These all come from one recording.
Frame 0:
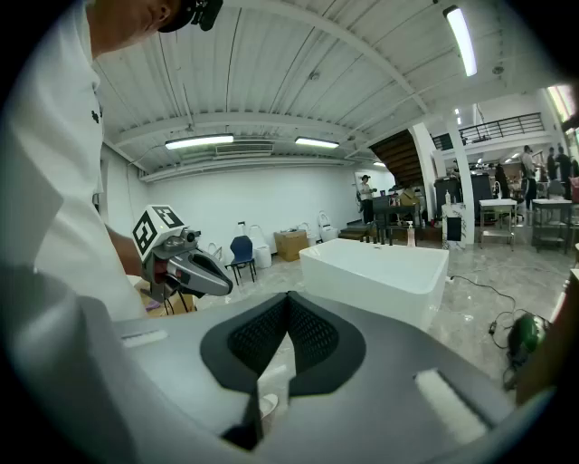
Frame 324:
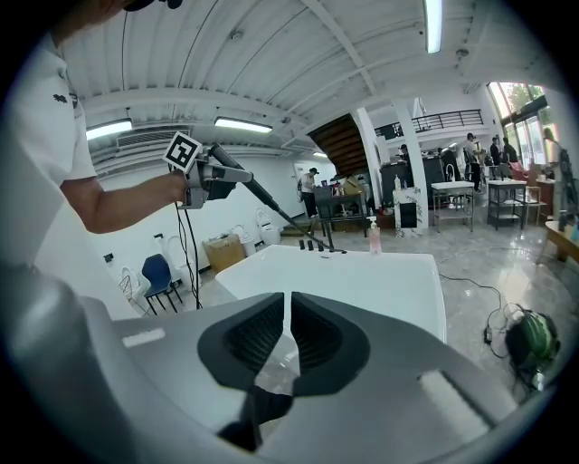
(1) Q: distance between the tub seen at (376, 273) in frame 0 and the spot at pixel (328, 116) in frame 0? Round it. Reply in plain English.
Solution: Roughly 10 feet.
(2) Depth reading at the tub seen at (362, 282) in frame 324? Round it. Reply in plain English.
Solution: I'd say 2 feet.
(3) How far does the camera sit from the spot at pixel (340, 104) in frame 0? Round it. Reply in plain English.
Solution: Close to 6 feet.
